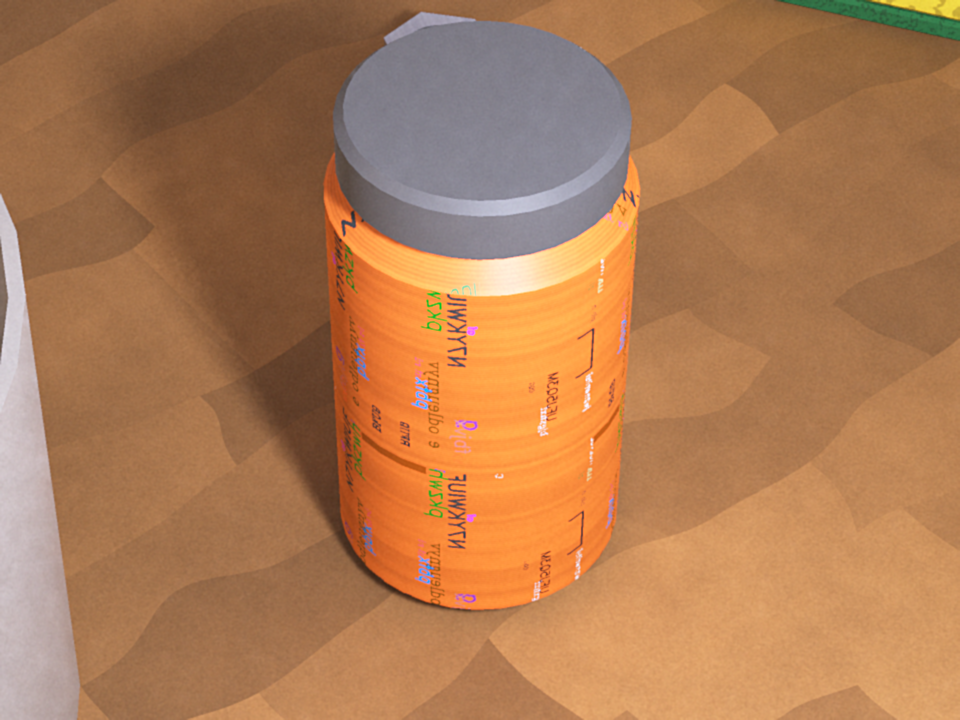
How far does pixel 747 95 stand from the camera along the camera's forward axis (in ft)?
2.15

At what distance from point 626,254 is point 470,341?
36mm

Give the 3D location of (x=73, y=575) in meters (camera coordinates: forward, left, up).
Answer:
(0.539, 0.090, -0.048)

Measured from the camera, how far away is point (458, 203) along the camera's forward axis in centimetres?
44.7

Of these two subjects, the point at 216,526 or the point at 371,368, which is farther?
the point at 216,526

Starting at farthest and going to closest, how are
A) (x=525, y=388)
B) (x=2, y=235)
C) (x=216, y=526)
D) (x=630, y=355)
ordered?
(x=630, y=355) → (x=216, y=526) → (x=525, y=388) → (x=2, y=235)

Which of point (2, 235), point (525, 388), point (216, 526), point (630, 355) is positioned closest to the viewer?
point (2, 235)

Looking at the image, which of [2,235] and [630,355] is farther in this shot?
[630,355]

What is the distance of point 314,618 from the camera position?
531mm

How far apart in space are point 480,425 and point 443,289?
0.04 meters

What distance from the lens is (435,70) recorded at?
47.3 cm

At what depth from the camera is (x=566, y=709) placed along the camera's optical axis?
51.5cm

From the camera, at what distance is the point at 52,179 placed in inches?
24.82

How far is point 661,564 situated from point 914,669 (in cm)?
6.0

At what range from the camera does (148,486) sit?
1.828ft

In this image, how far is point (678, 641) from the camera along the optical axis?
52.7 centimetres

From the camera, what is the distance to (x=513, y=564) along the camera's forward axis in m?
0.52

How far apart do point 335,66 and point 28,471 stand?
0.25 meters

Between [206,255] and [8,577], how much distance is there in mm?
187

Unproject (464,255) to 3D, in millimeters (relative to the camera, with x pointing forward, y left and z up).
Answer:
(454, 3, 19)

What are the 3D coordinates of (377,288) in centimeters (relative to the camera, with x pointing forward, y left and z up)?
(46.6, 2.0, 1.4)

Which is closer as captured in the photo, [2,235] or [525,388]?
[2,235]

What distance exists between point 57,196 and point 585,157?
8.41 inches
